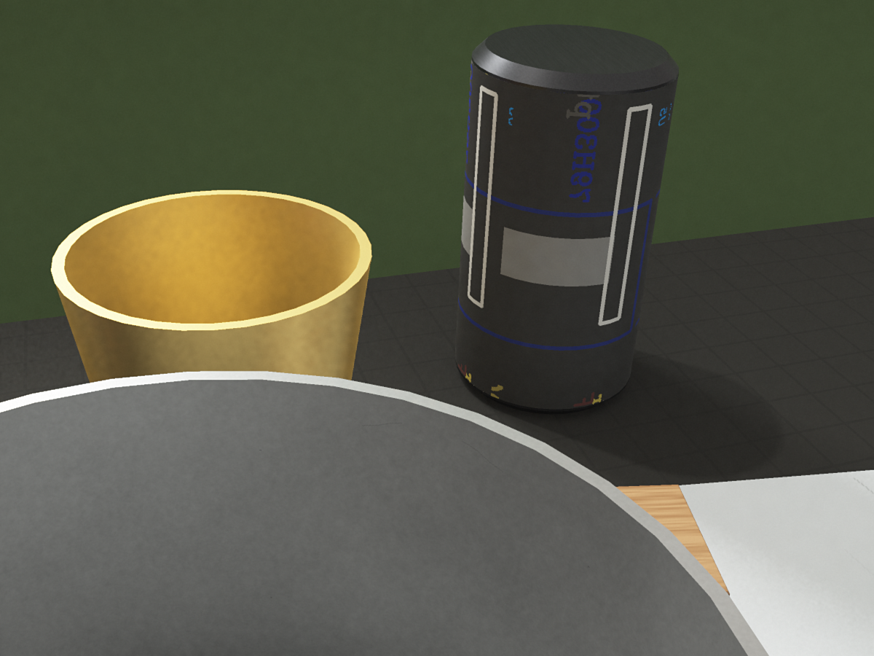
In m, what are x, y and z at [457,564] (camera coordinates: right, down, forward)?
(0.004, 0.049, 0.208)

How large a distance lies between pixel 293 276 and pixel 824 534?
0.589 feet

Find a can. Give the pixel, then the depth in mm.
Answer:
[559,211], 316 mm

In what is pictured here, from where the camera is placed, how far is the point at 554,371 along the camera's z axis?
34.5 centimetres

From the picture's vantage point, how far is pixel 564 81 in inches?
11.71

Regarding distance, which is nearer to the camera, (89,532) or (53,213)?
(89,532)

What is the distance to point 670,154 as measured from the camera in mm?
760

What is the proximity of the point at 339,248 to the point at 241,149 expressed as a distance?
38.6 centimetres

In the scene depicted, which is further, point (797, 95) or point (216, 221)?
point (797, 95)

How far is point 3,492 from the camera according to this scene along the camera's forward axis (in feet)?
0.639

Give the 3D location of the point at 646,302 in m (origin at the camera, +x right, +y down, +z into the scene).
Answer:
(0.090, -0.011, 0.433)

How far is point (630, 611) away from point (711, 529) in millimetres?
144

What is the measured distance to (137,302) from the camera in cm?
29.5

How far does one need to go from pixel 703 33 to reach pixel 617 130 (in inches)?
18.11

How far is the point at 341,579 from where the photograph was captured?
0.731 feet

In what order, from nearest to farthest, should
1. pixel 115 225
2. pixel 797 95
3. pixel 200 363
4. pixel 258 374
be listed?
1. pixel 258 374
2. pixel 200 363
3. pixel 115 225
4. pixel 797 95

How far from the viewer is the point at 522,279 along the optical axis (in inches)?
13.03

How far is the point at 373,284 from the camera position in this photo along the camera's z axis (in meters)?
0.438
